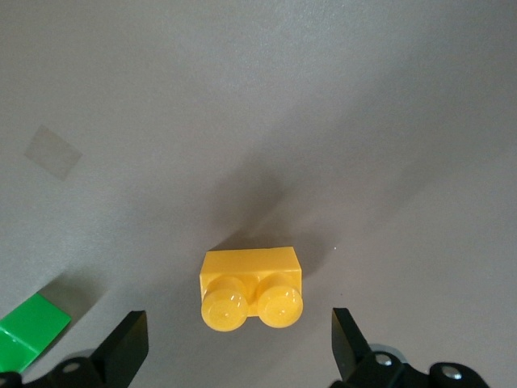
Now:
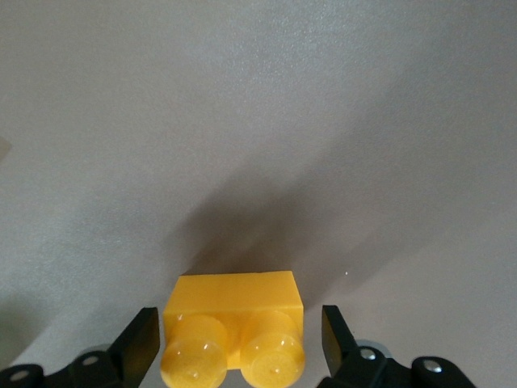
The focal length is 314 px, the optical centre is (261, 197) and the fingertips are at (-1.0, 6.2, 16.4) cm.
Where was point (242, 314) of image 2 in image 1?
[256, 276]
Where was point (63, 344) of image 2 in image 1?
[118, 304]
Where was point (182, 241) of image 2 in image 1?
[209, 224]
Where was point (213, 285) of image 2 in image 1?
[234, 257]
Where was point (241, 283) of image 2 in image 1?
[254, 255]
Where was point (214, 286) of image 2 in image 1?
[235, 257]
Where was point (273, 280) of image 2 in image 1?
[278, 253]
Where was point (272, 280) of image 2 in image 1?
[278, 252]
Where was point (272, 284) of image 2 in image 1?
[278, 256]
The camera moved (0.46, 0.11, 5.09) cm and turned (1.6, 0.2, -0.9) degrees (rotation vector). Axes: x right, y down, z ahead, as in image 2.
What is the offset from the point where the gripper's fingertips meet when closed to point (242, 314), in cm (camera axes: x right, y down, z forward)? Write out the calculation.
In image 1: (256, 276)
Lens distortion: small
Corrected for the turn = (256, 276) rotated by (-1.6, -0.2, 0.9) degrees = (254, 285)
Disparity in y = 285 - 314 = -29 px
Pixels from centre = 285 - 197 = 88 px
Depth = (focal length · move down - pixels from centre · move ahead) / disparity = (314 · 0.11 - 88 · 5.09) / (-29) = (34.54 - 447.92) / (-29) = -413.38 / (-29) = 14.3 cm
Right of the camera = (x - centre x) · depth / focal length = (242 - 261) · 14.3 / 314 = -0.9 cm
Down from the camera = (y - centre y) · depth / focal length = (314 - 197) · 14.3 / 314 = 5.3 cm
From the fingertips = (right, down, depth) - fingertips = (-0.9, 5.3, 14.3) - (-1.0, 6.2, 16.4) = (0.1, -0.9, -2.1) cm
Is that point where the fingertips would close? maybe
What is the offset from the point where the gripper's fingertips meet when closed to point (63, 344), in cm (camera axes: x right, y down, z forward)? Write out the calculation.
In image 1: (118, 304)
Lens distortion: small
Corrected for the turn = (118, 304) rotated by (-1.6, -0.2, 0.9) degrees = (113, 312)
Disparity in x = 113 - 63 = 50 px
Pixels from centre = 113 - 261 = -148 px
Depth = (focal length · move right - pixels from centre · move ahead) / disparity = (314 · 0.46 - (-148) · 5.09) / 50 = (144.44 - (-753.32)) / 50 = 897.76 / 50 = 18.0 cm
Right of the camera ≈ -11.5 cm
Down from the camera ≈ 8.5 cm
From the fingertips = (right, down, depth) - fingertips = (-11.5, 8.5, 18.0) - (-1.0, 6.2, 16.4) = (-10.5, 2.3, 1.6) cm
Is that point where the fingertips would close? no
